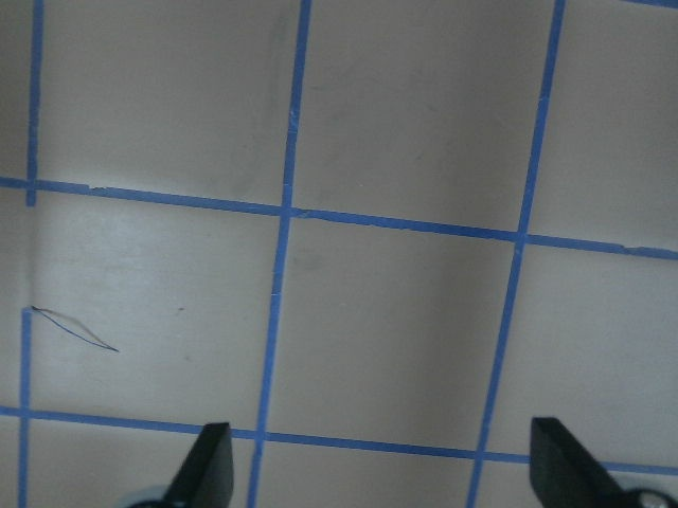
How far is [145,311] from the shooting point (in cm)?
49.8

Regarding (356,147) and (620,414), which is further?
(620,414)

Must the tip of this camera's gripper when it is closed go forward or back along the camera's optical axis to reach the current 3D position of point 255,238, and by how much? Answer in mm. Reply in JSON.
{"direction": "forward", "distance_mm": 330}

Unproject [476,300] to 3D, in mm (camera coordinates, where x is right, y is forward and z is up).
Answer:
(139, 508, -47)

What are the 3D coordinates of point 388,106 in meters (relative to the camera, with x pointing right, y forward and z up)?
(0.045, 0.475, 0.143)

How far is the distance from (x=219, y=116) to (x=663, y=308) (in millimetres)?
495

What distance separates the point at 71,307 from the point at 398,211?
343mm

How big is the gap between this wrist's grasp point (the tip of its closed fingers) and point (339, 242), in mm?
341

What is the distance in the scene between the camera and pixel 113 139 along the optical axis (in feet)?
1.544

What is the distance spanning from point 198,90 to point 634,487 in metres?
0.629

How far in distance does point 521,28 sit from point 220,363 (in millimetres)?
444

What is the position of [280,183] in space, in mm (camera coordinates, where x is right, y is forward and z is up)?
(-60, 483, 69)

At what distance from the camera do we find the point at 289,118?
47.3 centimetres

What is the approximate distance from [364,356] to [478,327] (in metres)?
0.122

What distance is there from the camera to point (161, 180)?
0.478 meters

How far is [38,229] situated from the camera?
48.2 centimetres

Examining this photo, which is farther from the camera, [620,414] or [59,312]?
[620,414]

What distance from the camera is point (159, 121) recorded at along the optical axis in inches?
18.49

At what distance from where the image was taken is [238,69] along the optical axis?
0.465 m

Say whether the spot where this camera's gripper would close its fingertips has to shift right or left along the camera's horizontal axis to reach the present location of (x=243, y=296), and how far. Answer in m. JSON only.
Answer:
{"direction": "left", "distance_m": 0.111}

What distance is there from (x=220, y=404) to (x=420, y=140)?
0.339m

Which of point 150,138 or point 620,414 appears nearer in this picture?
point 150,138

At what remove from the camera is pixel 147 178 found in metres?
0.477

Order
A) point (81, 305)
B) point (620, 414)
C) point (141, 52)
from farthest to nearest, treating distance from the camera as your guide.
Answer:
point (620, 414)
point (81, 305)
point (141, 52)

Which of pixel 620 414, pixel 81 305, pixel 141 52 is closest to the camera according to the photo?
pixel 141 52

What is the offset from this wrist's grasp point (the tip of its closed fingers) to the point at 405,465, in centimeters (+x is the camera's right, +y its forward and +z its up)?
(5.8, 37.4, -17.2)

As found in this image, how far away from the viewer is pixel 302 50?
0.464 m
